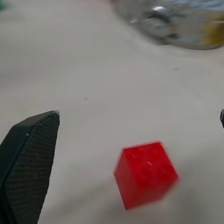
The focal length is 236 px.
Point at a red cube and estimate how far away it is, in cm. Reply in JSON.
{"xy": [145, 173], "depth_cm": 14.1}
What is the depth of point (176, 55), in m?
0.316
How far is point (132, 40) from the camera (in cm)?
32.4
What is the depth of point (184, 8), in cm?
32.2
